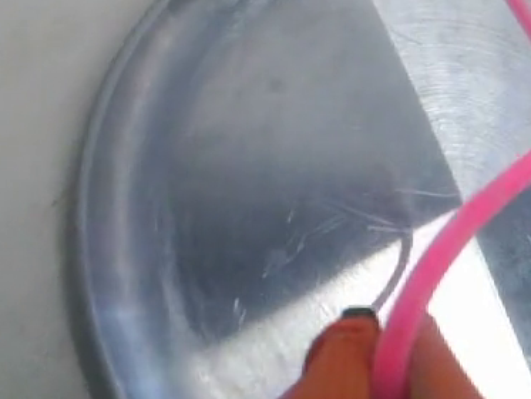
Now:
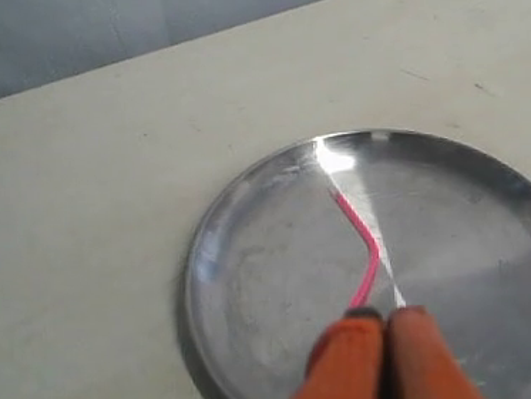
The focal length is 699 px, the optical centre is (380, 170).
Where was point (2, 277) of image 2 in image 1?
out of view
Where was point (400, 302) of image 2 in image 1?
[485, 247]
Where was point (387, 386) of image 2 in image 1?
on the gripper
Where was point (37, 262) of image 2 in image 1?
out of view
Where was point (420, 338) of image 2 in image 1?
on the gripper
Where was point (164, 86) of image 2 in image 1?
out of view
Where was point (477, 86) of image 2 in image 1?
out of view
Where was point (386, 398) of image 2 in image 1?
on the gripper
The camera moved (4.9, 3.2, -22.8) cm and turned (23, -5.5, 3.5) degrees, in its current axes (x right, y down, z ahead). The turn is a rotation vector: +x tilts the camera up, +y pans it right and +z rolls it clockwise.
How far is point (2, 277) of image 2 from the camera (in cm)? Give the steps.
In image 1: out of view, so can't triangulate
Depth ≈ 43.0 cm
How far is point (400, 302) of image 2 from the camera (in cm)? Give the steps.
In image 1: (485, 247)
Lens distortion: small
Without the rotation = (485, 247) rotated by (-23, 5.5, -3.5) degrees = (590, 557)
Parallax in y = 557 - 302 = 255 px
Pixels from centre = 557 - 170 = 387 px
Depth = (focal length · move down - pixels from centre · move ahead) / parallax = (699 · 3.2 - 387 · (-22.8)) / 255 = (2236.8 - (-8823.6)) / 255 = 11060.4 / 255 = 43.4 cm
